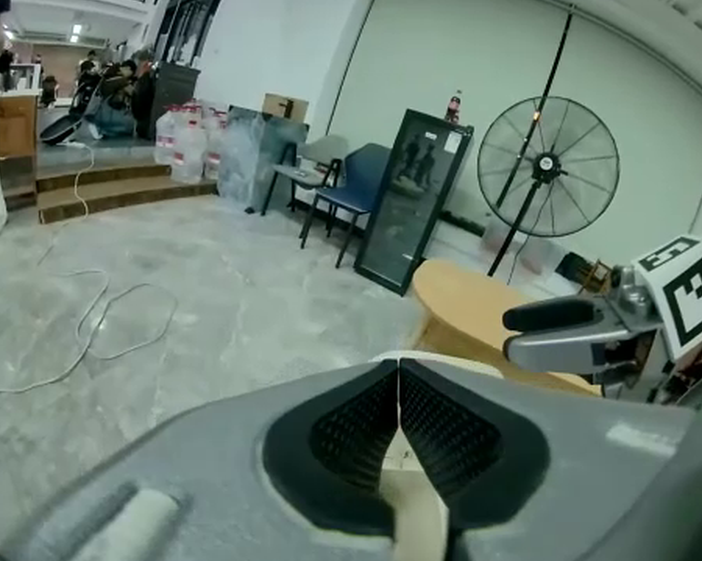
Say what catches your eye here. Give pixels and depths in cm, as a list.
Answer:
- wooden table [467, 299]: 70.5 cm

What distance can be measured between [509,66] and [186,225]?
2638 mm

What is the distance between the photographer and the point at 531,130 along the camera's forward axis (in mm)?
854

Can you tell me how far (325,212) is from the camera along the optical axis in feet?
7.10

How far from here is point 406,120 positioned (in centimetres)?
104.7

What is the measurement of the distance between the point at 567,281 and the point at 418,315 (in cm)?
145.4

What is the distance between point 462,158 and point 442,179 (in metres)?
0.16

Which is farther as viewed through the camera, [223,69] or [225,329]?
[223,69]

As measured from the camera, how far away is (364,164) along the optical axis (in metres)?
1.59

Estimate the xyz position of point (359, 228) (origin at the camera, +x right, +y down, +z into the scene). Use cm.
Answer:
(6.9, -46.2, 205.7)

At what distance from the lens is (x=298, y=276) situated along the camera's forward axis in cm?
137.7

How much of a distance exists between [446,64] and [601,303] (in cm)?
215.0

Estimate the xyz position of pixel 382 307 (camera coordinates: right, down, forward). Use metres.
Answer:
(0.177, 0.157, 1.332)

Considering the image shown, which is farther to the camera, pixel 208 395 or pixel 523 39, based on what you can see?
pixel 523 39

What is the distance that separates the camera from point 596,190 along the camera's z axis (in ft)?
2.37

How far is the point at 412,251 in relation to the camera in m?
1.33

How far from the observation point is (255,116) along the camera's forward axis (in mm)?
1511
